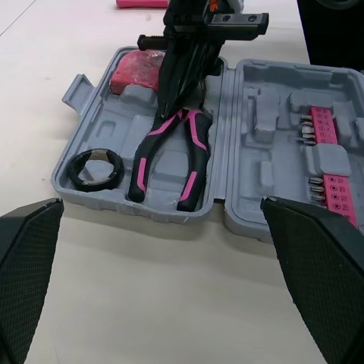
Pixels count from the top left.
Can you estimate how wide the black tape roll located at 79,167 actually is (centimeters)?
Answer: 4.4 centimeters
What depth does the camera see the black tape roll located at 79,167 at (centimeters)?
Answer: 24.1 centimeters
